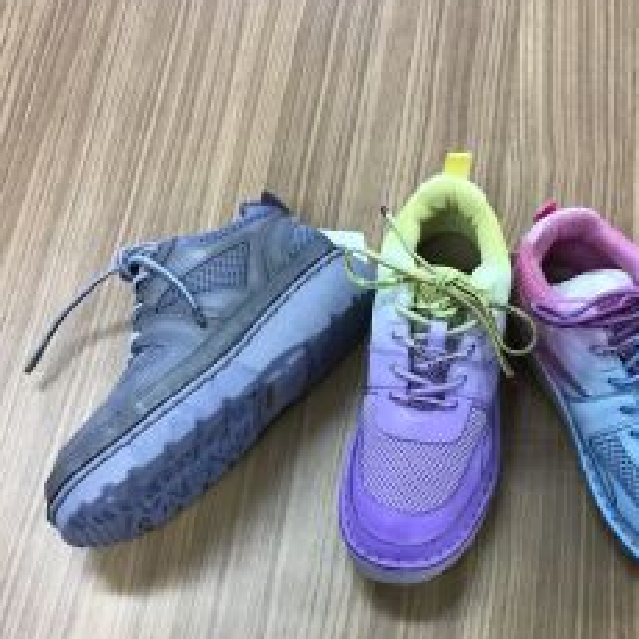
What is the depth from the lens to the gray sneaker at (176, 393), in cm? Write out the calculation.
Edge pixels: (360, 233), (58, 535)
Physical size across the line of sight ≈ 29.0 cm
Size in the image = √((360 - 58)² + (535 - 233)²) = 427 px
Focal length ≈ 1000 px
Distance from the camera = focal length × physical size / size in the image = 1000 × 29.0 / 427 = 67.9 cm
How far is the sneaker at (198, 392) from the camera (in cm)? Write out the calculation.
Edge pixels: (50, 523), (352, 231)
Physical size across the line of sight ≈ 28.6 cm
Size in the image = √((352 - 50)² + (523 - 231)²) = 420 px
Distance from the camera = focal length × physical size / size in the image = 1000 × 28.6 / 420 = 68.1 cm
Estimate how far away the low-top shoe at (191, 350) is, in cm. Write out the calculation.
Edge pixels: (50, 523), (352, 231)
Physical size across the line of sight ≈ 28.6 cm
Size in the image = √((352 - 50)² + (523 - 231)²) = 420 px
Distance from the camera = focal length × physical size / size in the image = 1000 × 28.6 / 420 = 68.1 cm
